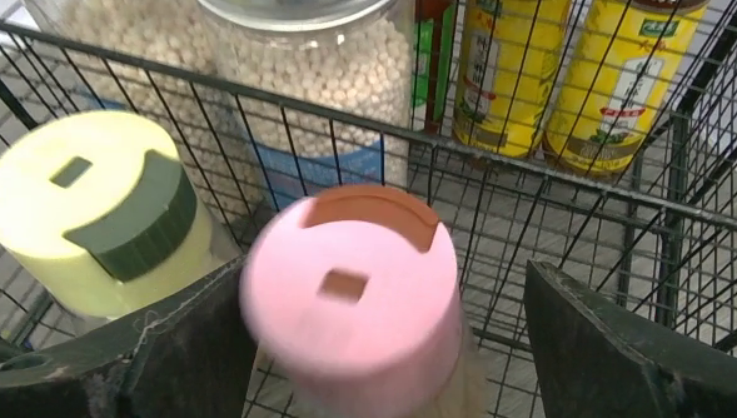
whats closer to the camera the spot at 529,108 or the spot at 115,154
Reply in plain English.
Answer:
The spot at 115,154 is closer.
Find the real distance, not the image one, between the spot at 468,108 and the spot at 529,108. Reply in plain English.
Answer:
Roughly 1.0 inches in a straight line.
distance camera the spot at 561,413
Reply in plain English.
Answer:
It's roughly 4.4 inches from the lens.
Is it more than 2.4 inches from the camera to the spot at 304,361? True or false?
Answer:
true
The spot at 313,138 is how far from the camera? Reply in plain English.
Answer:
About 6.1 inches.
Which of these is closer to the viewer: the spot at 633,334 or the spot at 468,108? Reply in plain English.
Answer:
The spot at 633,334 is the nearer one.
